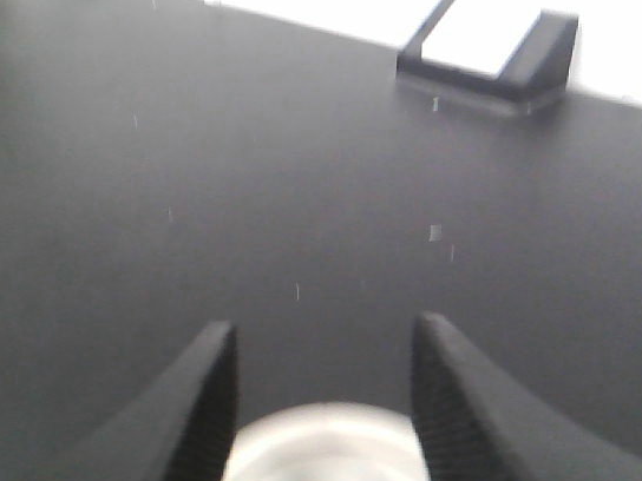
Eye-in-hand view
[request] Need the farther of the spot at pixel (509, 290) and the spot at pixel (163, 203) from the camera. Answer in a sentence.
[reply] My answer is the spot at pixel (163, 203).
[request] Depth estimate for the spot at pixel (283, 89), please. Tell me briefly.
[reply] About 58.6 centimetres.
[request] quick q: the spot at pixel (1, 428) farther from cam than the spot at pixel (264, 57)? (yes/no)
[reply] no
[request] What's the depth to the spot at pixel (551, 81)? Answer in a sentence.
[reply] The camera is 54.8 centimetres from the spot at pixel (551, 81).
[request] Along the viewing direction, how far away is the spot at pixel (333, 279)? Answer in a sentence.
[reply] It's roughly 33.0 centimetres from the lens.
